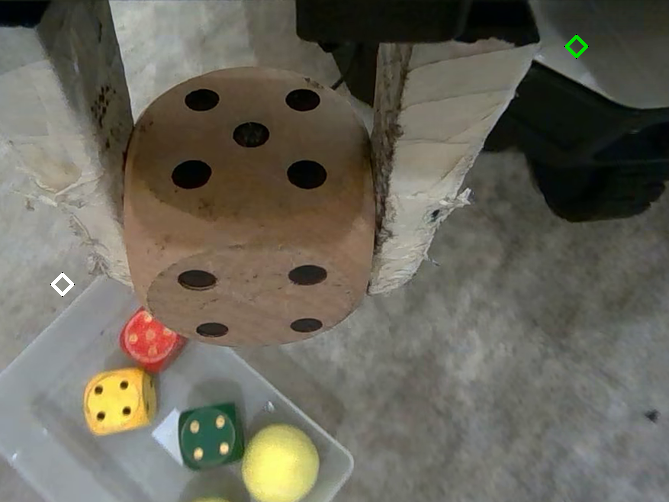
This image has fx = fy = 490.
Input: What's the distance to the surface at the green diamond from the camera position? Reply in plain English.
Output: Somewhere near 309 mm.
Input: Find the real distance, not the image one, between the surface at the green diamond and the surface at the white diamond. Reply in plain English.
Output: ~478 mm
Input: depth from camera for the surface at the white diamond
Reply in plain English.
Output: It's about 470 mm away.
